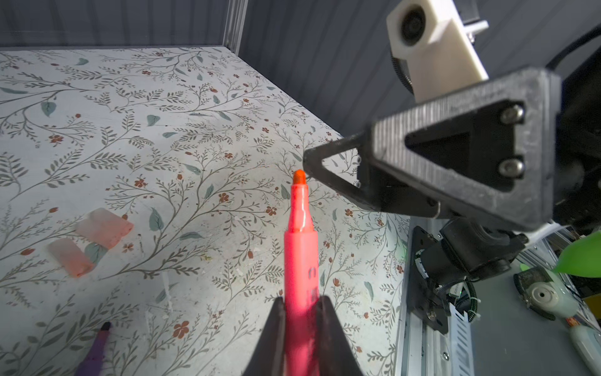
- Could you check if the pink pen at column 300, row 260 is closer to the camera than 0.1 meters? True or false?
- true
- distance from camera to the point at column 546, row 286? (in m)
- around 0.467 meters
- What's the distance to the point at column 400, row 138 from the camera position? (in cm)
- around 8.7 centimeters
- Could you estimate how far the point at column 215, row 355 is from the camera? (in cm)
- around 20.6 centimeters
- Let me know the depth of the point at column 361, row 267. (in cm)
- around 34.9 centimeters
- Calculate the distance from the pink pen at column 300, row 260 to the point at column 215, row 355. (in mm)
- around 192 millimeters
